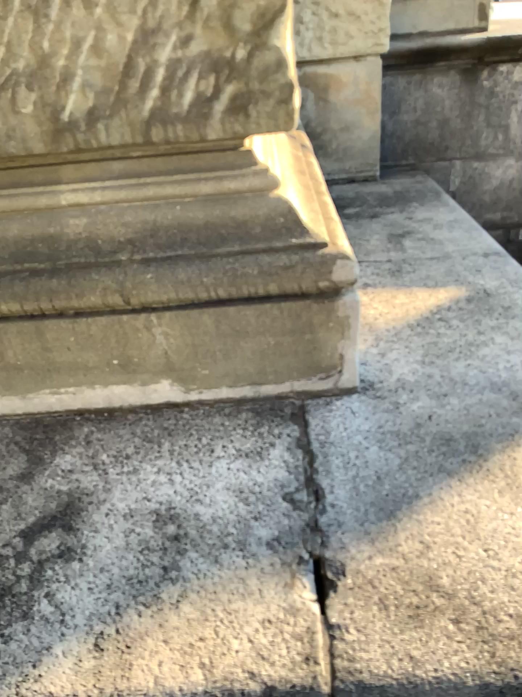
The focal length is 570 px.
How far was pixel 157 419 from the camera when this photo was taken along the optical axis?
4.23 ft

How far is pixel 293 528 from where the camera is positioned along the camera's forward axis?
995 millimetres

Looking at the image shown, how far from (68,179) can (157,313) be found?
355 millimetres

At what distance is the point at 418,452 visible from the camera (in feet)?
3.67

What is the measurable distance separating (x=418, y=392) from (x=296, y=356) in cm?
29

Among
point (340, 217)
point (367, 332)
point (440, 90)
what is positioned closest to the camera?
point (367, 332)

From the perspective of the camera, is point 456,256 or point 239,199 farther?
point 456,256

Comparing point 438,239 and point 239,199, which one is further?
point 438,239

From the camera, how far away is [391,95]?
9.73 feet

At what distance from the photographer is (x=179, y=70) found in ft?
3.51

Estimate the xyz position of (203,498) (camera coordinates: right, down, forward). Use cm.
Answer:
(-10, 29, 107)

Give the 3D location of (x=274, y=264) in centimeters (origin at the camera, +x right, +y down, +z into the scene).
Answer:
(3, -16, 116)

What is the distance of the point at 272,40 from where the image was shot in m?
1.05

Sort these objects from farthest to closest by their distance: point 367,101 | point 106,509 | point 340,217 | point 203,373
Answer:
1. point 367,101
2. point 340,217
3. point 203,373
4. point 106,509

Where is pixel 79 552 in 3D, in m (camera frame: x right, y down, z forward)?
(-0.31, 0.36, 0.99)

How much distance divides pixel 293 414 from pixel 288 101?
2.11 feet

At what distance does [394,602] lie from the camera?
0.86m

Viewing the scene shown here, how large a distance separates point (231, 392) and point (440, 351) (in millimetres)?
543

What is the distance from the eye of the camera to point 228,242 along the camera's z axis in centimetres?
120

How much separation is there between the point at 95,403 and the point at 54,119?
23.8 inches

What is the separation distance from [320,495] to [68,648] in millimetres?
477

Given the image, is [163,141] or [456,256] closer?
[163,141]

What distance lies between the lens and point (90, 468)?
46.1 inches
